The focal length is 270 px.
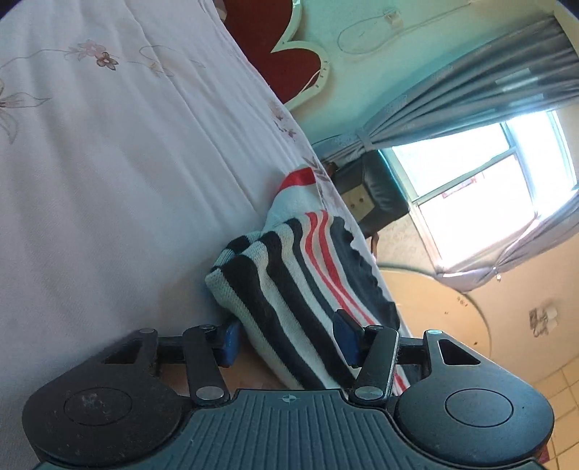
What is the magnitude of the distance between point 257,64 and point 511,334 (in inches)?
109.24

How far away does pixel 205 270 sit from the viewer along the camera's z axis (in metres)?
0.131

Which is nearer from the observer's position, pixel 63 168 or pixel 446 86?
pixel 63 168

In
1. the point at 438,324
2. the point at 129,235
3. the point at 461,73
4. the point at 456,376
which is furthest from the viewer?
the point at 438,324

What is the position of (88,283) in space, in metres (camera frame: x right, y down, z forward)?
(-0.069, 0.012, 0.074)

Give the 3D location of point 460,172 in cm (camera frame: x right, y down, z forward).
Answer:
(108.2, -49.5, 142.3)

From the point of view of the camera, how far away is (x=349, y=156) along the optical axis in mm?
1422

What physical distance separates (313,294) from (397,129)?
1.425m

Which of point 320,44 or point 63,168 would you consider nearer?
point 63,168

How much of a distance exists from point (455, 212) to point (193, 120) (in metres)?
1.797

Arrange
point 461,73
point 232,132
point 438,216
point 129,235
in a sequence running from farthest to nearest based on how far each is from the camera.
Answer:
point 438,216, point 461,73, point 232,132, point 129,235

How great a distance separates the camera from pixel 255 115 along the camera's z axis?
290 mm

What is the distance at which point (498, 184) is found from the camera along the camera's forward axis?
4.484 feet

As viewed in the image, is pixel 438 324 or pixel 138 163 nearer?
pixel 138 163

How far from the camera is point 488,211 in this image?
1451mm

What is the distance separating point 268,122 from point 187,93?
6.04 inches

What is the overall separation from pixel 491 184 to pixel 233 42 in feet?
5.763

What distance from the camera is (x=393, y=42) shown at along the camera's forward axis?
1180 millimetres

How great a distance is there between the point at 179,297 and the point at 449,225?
1853 millimetres

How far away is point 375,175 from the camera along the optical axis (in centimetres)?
144.1

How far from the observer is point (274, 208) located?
0.700 feet

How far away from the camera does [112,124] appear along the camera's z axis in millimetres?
106

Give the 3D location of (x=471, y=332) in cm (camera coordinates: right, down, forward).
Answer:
(142.6, 64.3, 170.3)
